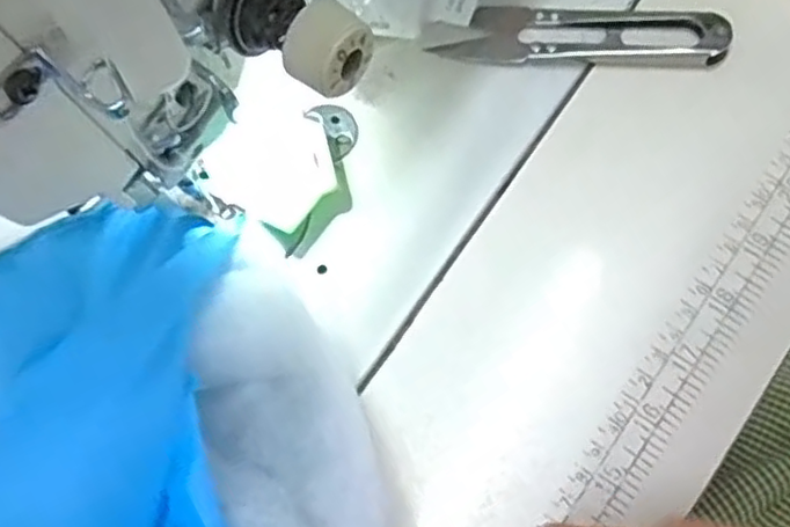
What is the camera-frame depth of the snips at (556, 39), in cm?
30.0
